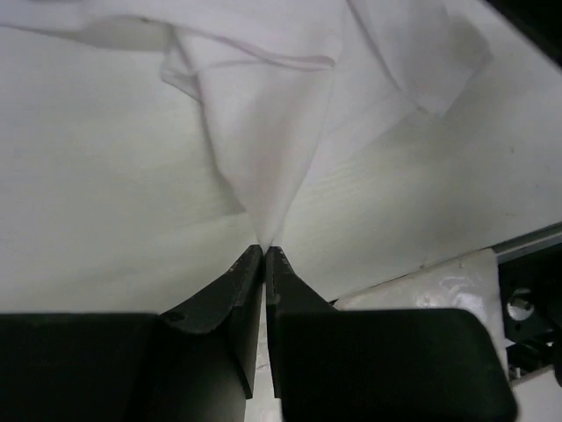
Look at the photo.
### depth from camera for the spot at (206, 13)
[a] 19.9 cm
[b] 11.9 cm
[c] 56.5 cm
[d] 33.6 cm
[a] 19.9 cm

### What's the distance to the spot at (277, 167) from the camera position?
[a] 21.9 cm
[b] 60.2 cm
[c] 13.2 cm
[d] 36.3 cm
[a] 21.9 cm

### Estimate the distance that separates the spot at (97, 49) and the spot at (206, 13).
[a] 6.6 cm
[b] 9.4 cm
[a] 6.6 cm

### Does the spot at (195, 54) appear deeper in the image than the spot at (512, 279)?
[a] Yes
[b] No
[b] No

